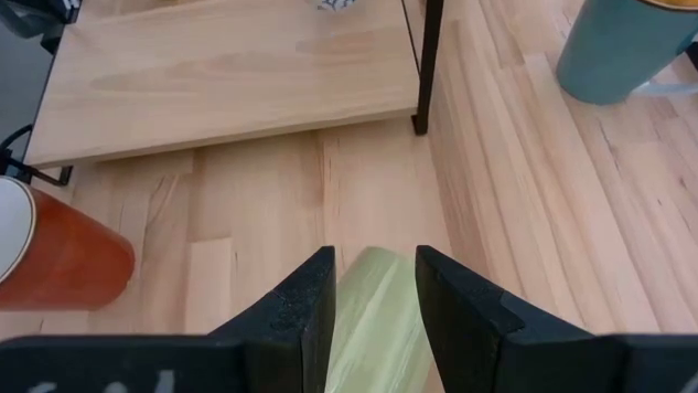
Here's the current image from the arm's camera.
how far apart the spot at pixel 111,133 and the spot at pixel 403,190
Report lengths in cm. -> Approx. 30 cm.
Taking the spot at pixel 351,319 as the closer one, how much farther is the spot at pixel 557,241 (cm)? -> Approx. 7 cm.
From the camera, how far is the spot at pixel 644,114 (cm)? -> Approx. 35 cm.
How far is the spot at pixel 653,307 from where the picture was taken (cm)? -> Approx. 28 cm.
